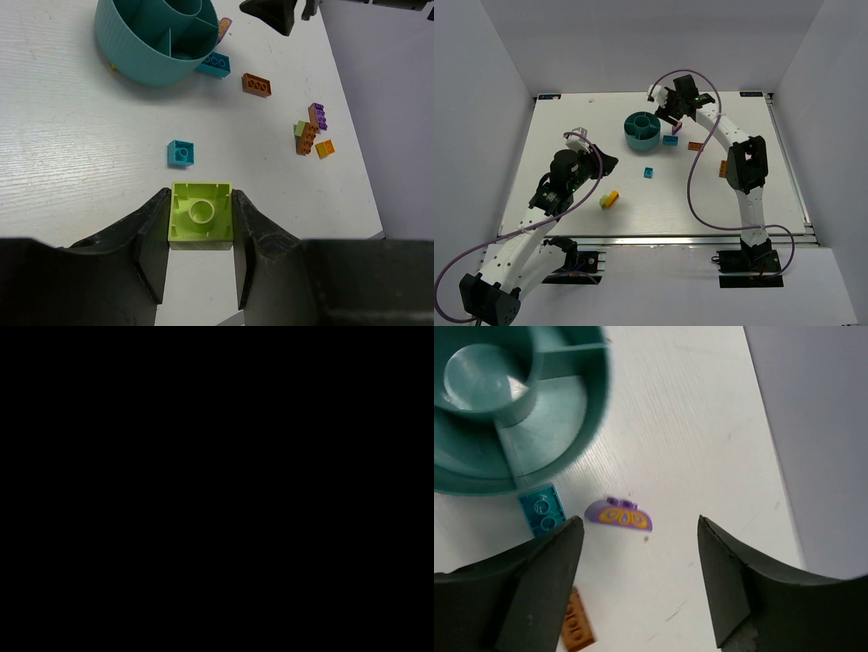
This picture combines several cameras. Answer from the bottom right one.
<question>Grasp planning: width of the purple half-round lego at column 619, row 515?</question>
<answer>Looks like 2.8 centimeters.</answer>
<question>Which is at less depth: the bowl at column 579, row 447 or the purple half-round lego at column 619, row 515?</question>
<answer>Should be the bowl.</answer>
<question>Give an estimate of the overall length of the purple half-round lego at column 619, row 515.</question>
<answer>I make the purple half-round lego at column 619, row 515 about 7.1 centimeters.</answer>
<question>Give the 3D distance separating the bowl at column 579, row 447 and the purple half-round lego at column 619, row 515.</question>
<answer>12.1 centimeters</answer>
